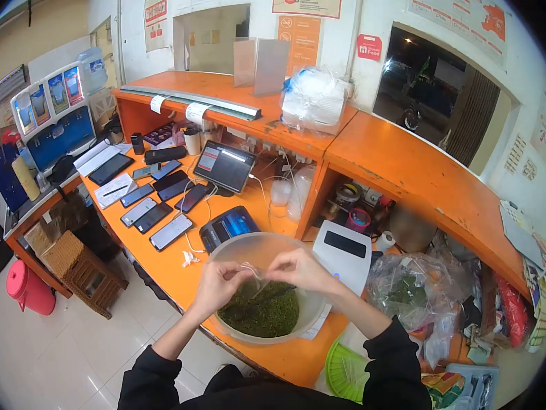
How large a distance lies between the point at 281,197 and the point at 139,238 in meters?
0.578

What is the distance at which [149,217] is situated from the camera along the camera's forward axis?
72.8 centimetres

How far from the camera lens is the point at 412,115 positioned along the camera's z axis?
4.011m

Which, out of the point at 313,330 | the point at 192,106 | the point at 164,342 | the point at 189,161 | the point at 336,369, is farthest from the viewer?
the point at 189,161

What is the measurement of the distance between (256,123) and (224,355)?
1.287 meters

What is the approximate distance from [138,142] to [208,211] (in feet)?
2.308

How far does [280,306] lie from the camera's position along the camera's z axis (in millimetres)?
513

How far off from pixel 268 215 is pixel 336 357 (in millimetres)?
578

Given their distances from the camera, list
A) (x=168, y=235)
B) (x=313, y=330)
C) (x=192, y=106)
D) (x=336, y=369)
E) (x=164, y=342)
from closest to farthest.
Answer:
(x=164, y=342)
(x=336, y=369)
(x=313, y=330)
(x=192, y=106)
(x=168, y=235)

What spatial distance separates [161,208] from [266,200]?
439 millimetres

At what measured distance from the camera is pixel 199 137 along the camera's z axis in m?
1.043

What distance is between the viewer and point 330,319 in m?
0.580

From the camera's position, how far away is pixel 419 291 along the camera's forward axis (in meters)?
0.532

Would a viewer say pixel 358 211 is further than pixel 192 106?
Yes

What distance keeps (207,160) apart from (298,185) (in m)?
0.428

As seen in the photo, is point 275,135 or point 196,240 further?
point 196,240

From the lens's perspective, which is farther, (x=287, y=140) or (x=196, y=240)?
(x=196, y=240)

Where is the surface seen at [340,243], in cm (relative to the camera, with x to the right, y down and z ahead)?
(19.1, 10.6, 56.5)

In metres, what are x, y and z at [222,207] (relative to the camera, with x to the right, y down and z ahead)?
(-0.198, 0.010, 0.820)

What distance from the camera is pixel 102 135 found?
3.811 feet

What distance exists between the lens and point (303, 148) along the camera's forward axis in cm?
47.4

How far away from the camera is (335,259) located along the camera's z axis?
1.745ft

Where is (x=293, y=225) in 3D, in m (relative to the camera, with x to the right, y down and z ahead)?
(0.080, 0.078, 0.817)
